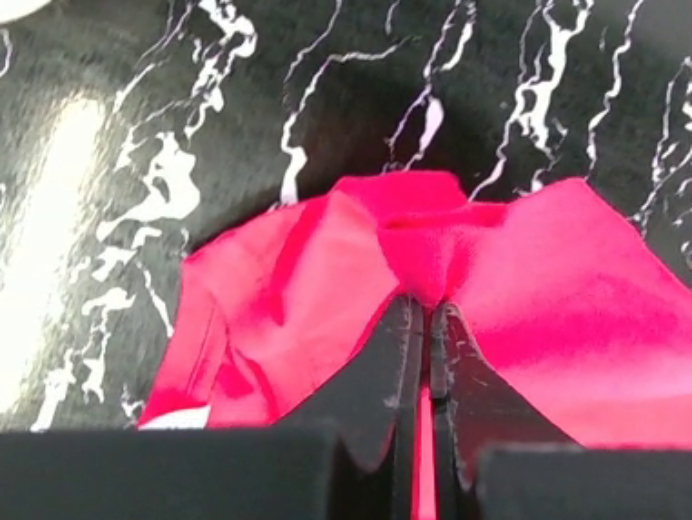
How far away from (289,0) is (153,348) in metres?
0.18

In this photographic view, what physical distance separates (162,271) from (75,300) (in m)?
0.04

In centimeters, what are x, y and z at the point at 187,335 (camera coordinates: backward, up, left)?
(-36.1, -3.6, 7.6)

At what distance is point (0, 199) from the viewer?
338mm

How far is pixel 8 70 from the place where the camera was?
325 mm

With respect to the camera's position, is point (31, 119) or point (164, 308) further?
point (164, 308)

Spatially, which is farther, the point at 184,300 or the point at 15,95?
the point at 184,300

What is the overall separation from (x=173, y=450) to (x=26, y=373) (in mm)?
353

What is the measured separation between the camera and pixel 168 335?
14.33 inches

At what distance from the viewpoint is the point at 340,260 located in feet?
1.10

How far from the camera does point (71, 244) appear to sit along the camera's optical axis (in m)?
0.35

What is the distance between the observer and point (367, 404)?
3.71 inches

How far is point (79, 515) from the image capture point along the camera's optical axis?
0.03 m

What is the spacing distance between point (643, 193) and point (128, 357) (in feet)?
0.94

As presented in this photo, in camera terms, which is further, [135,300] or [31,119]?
[135,300]

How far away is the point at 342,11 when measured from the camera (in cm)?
33.8

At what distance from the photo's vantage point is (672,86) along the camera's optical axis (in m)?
0.37

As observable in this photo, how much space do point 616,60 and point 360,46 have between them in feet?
0.46

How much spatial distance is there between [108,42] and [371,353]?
0.27 metres

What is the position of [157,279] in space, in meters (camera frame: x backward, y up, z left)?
(-0.356, -0.009, 0.090)

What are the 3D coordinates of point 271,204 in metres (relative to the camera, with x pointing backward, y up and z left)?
(-0.355, 0.028, 0.036)
